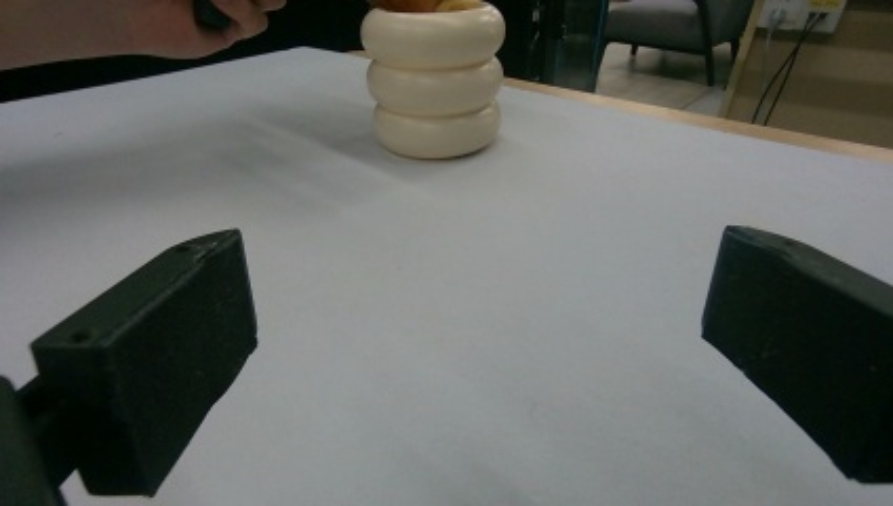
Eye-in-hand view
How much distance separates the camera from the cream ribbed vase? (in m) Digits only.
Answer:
0.313
